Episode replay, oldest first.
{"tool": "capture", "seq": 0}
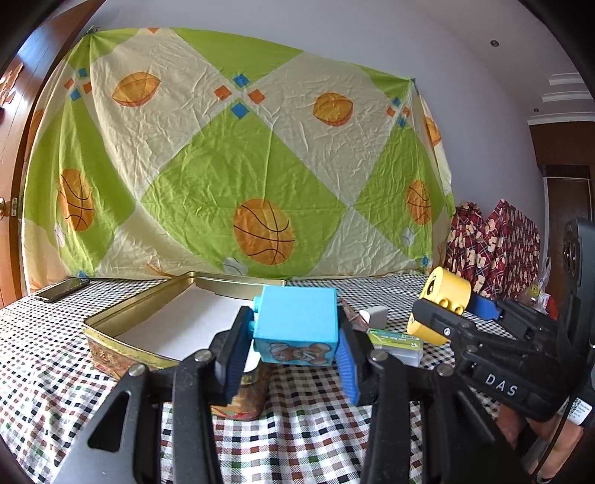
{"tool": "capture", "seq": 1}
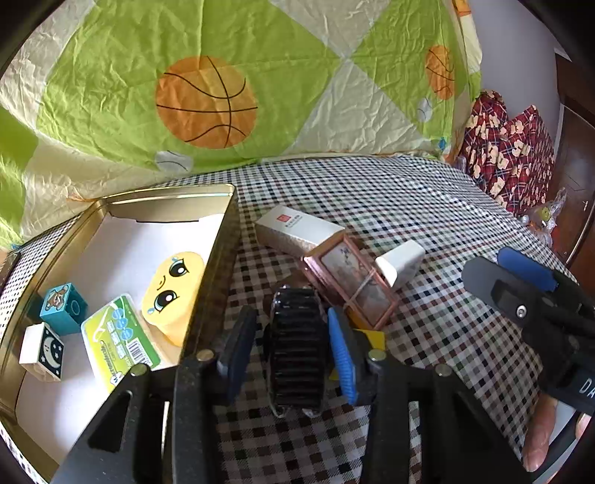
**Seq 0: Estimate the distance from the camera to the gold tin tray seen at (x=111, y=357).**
14.4 centimeters

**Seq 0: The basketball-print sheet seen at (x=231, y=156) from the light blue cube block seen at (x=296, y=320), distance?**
48.8 centimeters

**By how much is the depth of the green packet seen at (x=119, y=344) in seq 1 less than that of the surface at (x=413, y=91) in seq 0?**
55.1 centimeters

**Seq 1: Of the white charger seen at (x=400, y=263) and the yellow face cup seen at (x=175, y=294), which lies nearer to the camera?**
The yellow face cup

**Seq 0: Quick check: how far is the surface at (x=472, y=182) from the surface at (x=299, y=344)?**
118.6 centimeters

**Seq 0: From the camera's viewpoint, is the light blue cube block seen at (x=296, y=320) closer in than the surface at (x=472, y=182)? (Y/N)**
Y

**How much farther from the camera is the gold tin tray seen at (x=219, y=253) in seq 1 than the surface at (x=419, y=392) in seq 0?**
9.0 centimeters

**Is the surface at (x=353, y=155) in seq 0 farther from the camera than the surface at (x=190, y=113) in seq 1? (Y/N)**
Y

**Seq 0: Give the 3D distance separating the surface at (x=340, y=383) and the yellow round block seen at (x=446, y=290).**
13.7 centimeters

